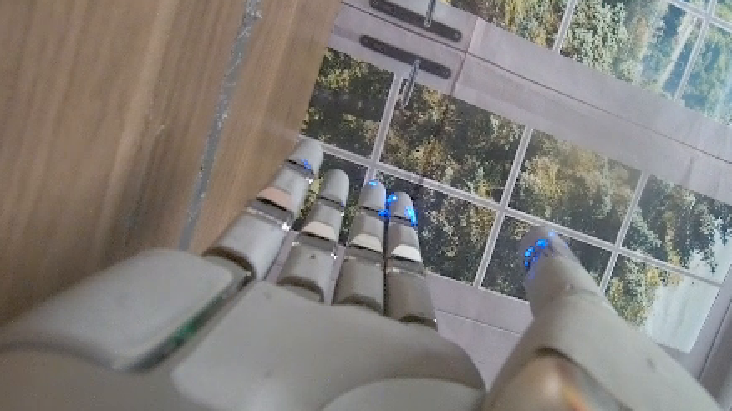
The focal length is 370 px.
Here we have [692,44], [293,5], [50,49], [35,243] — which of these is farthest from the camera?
[692,44]

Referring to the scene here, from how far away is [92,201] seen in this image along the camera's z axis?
0.567 ft

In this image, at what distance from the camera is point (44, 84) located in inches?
5.26

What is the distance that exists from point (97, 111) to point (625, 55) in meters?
0.60

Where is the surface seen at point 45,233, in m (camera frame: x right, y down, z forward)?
(-0.115, 0.010, 0.155)

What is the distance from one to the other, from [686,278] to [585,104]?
1.041 feet

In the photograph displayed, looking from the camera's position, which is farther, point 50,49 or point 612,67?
point 612,67

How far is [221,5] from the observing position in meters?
0.22

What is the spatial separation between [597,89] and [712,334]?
17.17 inches

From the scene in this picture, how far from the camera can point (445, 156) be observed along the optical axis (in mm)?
524

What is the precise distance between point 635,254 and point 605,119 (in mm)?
205

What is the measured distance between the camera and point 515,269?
21.38 inches

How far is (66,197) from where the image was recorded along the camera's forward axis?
0.518 ft

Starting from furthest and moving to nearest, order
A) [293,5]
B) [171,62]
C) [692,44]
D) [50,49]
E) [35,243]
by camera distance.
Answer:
[692,44] → [293,5] → [171,62] → [35,243] → [50,49]

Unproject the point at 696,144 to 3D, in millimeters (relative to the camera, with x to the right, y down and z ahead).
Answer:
(503, -86, 507)

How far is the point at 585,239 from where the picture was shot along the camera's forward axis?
53.5 cm

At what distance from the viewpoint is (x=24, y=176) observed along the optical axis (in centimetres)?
13.8

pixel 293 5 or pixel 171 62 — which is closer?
pixel 171 62

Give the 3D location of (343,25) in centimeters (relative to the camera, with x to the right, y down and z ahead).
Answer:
(-2.5, -21.7, 50.7)

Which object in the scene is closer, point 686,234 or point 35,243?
point 35,243

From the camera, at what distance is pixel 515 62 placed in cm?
50.4

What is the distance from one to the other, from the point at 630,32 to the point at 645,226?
268 millimetres

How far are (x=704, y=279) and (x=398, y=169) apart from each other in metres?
0.53
